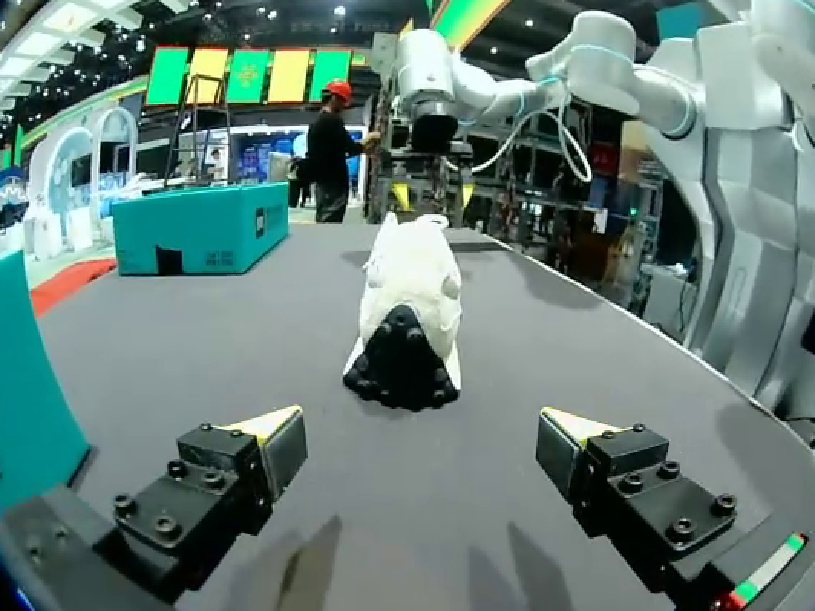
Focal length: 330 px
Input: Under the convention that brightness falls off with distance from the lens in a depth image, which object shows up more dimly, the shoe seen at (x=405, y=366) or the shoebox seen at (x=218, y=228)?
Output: The shoebox
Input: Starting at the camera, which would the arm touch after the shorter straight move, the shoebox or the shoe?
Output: The shoe
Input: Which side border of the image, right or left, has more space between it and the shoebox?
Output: Right
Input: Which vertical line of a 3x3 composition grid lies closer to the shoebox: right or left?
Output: Left
